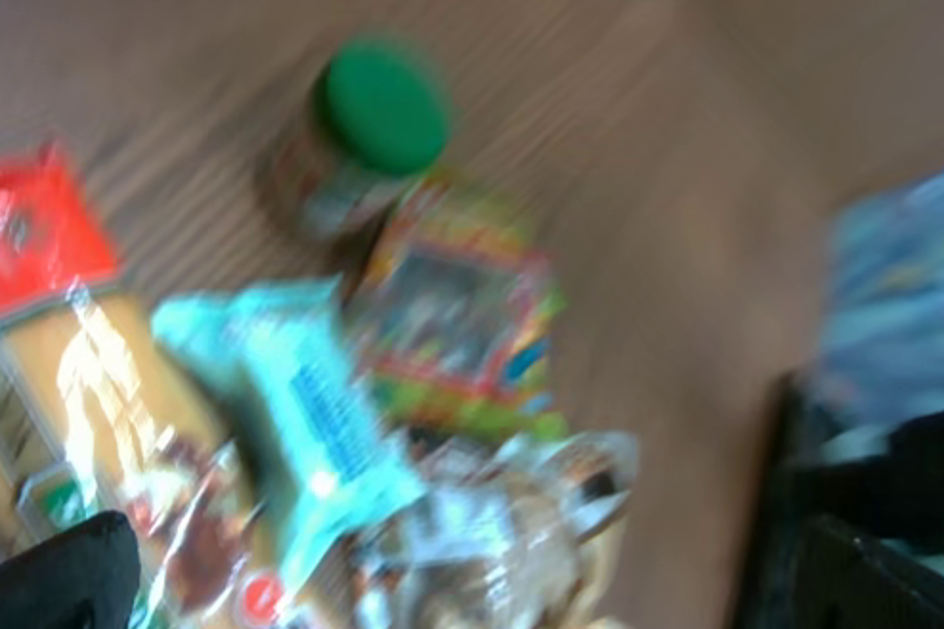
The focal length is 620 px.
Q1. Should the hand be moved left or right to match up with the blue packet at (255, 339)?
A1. Left.

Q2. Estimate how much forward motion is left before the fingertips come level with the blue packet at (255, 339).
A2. 6.1 in.

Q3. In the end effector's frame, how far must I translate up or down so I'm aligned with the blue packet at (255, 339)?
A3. Down by 1.7 in.

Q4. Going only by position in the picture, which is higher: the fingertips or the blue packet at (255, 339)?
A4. The blue packet at (255, 339).

